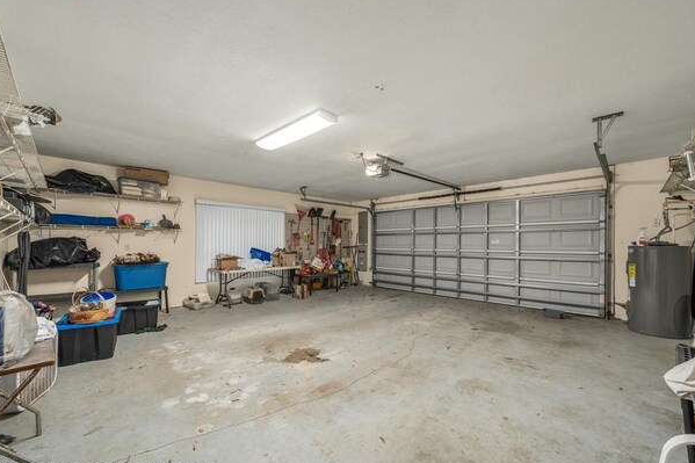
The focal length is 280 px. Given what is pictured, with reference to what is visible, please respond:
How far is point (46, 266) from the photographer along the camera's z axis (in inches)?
142

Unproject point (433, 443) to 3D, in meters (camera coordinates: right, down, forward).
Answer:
(0.53, 1.33, 1.74)

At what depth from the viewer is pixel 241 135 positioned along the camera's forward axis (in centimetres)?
328

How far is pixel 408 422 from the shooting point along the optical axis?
6.36ft

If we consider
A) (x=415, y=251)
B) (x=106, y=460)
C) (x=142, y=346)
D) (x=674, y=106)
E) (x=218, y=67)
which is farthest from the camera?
(x=415, y=251)

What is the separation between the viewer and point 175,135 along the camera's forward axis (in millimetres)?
3259

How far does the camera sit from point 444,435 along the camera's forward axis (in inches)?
71.6

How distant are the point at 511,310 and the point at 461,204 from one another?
248cm

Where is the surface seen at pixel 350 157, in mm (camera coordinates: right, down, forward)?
(43, -1106, 4167)

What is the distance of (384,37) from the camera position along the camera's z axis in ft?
5.58

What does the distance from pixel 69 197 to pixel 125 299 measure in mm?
1836

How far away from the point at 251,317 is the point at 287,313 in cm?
61

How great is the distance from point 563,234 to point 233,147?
585 cm

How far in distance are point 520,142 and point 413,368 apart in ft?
9.98

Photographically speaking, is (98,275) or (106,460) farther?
(98,275)

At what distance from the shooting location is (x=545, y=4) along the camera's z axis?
1475 millimetres

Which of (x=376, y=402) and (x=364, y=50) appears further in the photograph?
(x=376, y=402)

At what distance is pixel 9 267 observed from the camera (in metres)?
3.38

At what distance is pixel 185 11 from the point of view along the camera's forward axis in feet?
4.91

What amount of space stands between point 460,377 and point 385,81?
8.77 ft

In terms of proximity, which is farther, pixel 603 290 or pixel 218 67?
pixel 603 290

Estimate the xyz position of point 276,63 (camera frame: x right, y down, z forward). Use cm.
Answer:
(-50, -117, 194)

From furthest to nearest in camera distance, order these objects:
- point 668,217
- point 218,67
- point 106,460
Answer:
point 668,217, point 218,67, point 106,460
